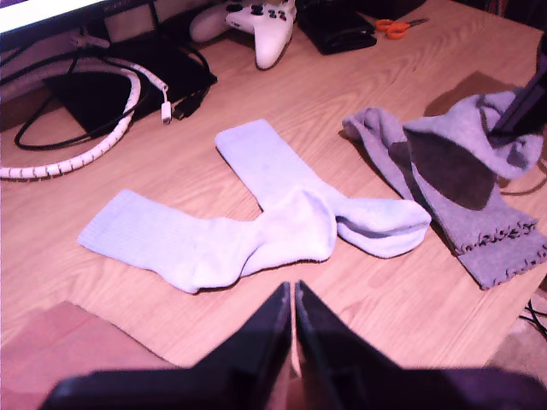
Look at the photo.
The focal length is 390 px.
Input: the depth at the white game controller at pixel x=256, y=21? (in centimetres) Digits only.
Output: 53.9
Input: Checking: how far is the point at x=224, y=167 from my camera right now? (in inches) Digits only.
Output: 16.7
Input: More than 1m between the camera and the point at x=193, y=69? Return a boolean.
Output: false
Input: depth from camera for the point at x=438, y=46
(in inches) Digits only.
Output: 22.7
